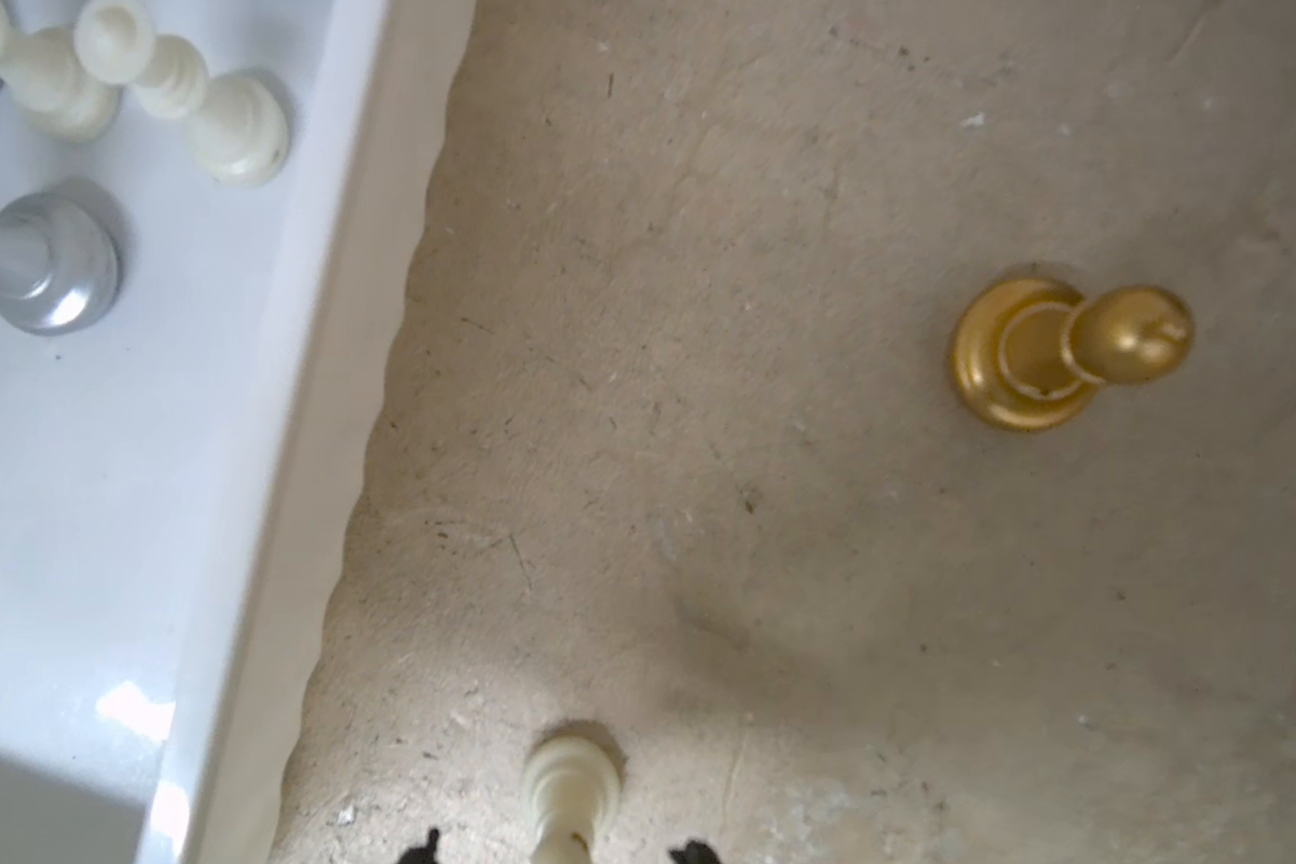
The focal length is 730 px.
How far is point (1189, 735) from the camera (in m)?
0.135
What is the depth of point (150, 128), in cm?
14.5
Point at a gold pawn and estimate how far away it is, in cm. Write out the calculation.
Pixel: (1041, 347)
Endpoints: (950, 349), (1178, 366)
Span in pixels = √((1178 − 950)² + (366 − 349)²) = 229 px
True span ≈ 3.5 cm
Distance from the camera = focal length × true span ÷ span in pixels = 730 × 3.5 ÷ 229 = 11.2 cm
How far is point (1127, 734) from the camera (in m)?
0.136
